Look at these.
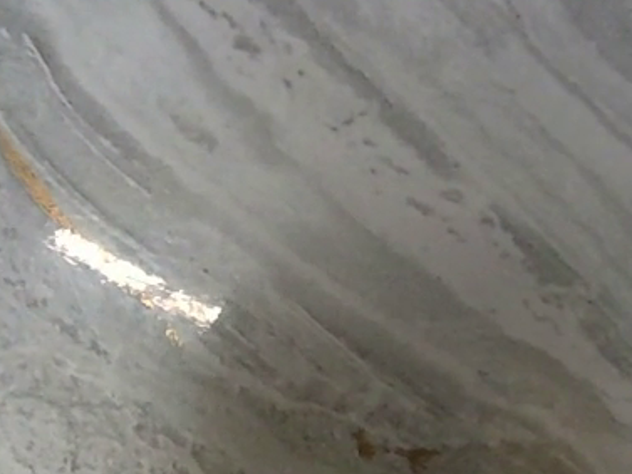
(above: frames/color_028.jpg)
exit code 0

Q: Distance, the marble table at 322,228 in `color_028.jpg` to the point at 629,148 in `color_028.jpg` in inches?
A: approx 1.5 inches
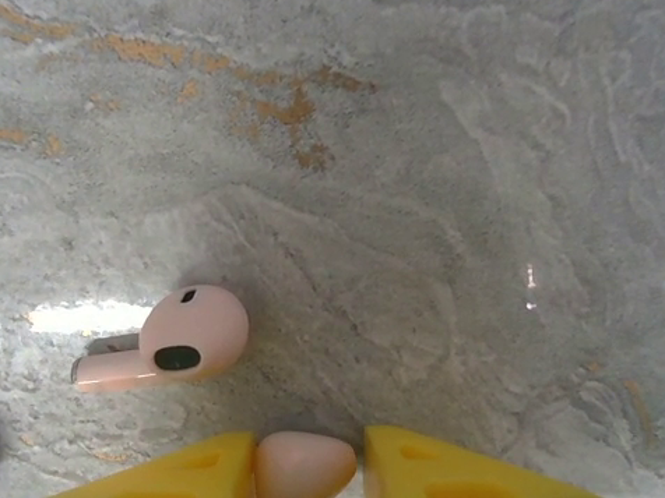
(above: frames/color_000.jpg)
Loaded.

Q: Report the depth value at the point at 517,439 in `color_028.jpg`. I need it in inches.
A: Its depth is about 3.3 inches.
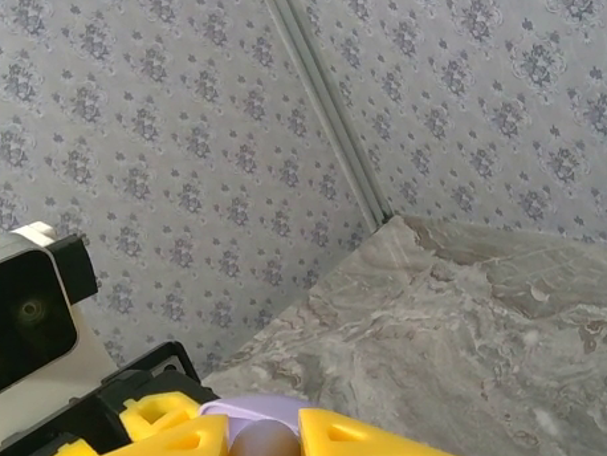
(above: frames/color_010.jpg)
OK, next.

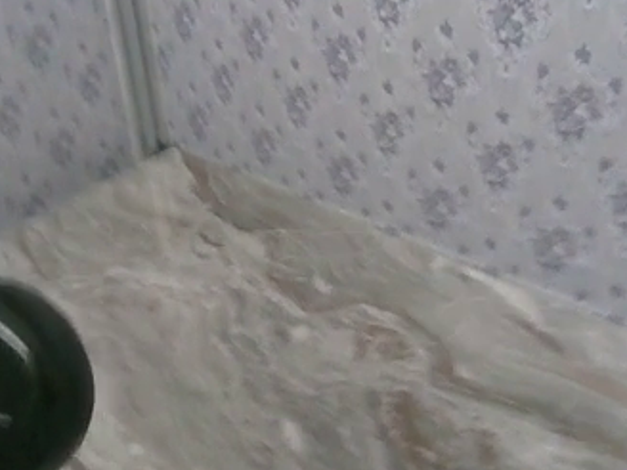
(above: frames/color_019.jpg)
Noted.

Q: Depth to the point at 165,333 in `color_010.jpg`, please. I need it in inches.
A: Roughly 31.6 inches from the viewpoint.
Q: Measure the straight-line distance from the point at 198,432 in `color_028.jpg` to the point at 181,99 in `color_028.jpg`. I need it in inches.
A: 1.8 inches or so.
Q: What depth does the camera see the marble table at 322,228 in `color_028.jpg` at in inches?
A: I'd estimate 3.3 inches.
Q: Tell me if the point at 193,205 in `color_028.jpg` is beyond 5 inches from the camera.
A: no
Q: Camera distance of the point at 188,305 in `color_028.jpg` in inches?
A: Maybe 3.5 inches.
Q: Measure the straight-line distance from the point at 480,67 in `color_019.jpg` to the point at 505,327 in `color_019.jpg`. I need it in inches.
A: About 8.6 inches apart.
